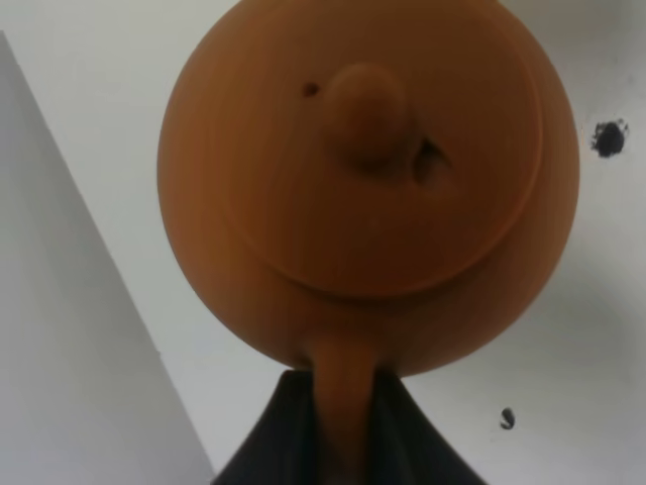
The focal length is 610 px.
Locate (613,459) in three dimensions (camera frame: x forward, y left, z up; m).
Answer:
(0.220, -0.103, -0.079)

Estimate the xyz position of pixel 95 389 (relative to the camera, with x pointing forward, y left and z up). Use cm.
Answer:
(43.7, 16.0, -10.7)

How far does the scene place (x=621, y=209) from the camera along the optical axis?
18.9cm

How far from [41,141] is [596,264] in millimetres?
390

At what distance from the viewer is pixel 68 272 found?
44.1 centimetres

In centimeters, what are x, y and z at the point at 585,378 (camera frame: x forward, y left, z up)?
(21.6, -9.2, -4.9)

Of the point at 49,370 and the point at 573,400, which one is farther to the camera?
the point at 49,370

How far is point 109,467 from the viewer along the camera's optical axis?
431 mm

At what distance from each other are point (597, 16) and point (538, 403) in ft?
0.45

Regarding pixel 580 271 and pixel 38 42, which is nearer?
pixel 580 271

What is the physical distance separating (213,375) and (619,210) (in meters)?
0.28

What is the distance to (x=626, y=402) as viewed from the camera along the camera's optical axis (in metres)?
0.21

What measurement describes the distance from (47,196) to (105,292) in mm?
81

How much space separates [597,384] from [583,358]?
0.033ft

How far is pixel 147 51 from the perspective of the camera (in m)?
0.33

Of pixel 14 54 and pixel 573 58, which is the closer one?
pixel 573 58

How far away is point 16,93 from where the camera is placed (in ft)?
1.43

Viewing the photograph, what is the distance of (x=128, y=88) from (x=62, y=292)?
0.539 feet

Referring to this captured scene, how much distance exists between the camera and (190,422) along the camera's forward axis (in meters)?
0.46

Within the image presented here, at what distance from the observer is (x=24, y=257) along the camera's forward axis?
0.43 metres

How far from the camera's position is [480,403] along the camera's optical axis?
253 mm
